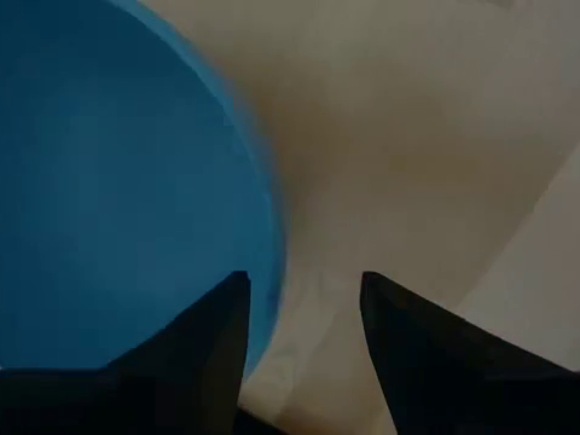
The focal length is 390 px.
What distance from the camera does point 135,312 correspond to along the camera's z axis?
0.173 m

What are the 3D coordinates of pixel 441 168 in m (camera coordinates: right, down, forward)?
(0.059, -0.019, 0.154)

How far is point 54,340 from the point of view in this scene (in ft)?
0.523

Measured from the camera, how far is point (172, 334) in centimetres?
6.7

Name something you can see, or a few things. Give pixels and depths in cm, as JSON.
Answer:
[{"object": "blue bowl", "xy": [67, 181], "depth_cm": 16.6}]

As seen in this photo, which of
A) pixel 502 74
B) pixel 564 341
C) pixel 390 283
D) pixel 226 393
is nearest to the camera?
pixel 226 393

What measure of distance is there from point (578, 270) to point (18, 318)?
0.225m

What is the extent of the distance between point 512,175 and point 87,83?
165mm

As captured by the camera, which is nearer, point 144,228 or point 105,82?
point 105,82

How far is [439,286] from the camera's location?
0.170 meters

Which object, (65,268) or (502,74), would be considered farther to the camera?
(65,268)

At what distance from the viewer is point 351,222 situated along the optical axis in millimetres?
170

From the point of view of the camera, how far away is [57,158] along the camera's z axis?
161mm

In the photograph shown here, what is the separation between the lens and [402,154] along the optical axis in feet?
0.512

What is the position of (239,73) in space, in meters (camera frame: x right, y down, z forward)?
(-0.021, -0.060, 0.161)

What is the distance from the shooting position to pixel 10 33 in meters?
0.124

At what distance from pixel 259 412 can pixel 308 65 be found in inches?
7.23

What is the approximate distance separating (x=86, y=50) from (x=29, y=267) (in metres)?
0.094
